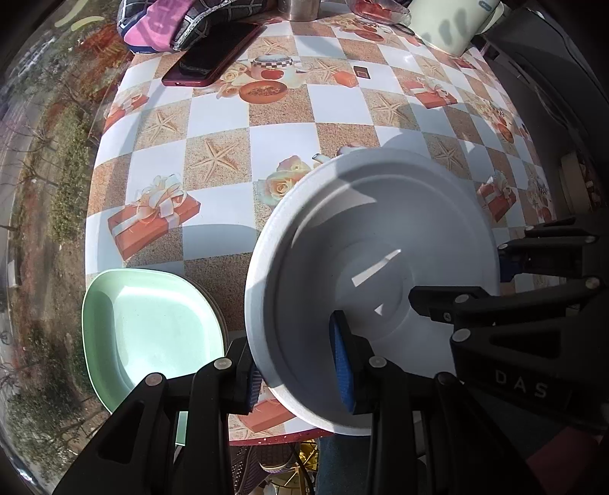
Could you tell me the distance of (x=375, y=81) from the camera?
0.224 meters

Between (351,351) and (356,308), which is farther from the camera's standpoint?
(356,308)

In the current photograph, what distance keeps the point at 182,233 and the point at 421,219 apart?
18.6cm

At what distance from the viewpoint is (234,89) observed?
203 mm

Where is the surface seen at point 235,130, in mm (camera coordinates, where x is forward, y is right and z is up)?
(199, -62, 126)

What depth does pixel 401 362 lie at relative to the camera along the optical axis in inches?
4.94

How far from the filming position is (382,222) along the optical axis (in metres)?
0.134

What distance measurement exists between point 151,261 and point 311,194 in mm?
160

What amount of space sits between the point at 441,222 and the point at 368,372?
0.111m

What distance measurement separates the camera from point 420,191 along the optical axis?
124 millimetres

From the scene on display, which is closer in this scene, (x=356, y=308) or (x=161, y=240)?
(x=356, y=308)

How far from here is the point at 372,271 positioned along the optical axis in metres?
0.140

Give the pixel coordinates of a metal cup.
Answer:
(300,7)

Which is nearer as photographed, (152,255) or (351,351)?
(351,351)

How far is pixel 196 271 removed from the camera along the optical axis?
0.183 metres

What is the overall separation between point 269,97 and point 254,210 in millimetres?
133

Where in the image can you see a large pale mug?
[452, 23]

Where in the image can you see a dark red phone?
(213, 53)

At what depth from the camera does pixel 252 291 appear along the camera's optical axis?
0.094m

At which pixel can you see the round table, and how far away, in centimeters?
(289, 114), 20.7 centimeters

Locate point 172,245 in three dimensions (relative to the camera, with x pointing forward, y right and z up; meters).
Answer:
(0.183, -0.109, 0.012)

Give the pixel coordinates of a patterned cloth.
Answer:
[171,23]

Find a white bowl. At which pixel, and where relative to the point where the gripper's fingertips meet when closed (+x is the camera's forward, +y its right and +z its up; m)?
(380,243), offset (0.008, 0.051, 0.044)
